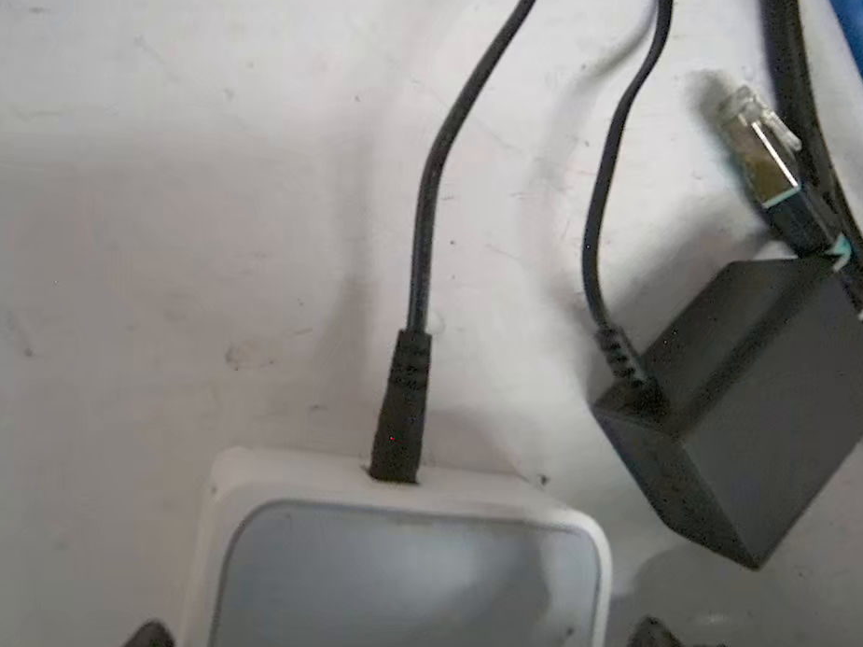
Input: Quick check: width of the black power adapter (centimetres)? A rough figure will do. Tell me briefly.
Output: My estimate is 5 cm.
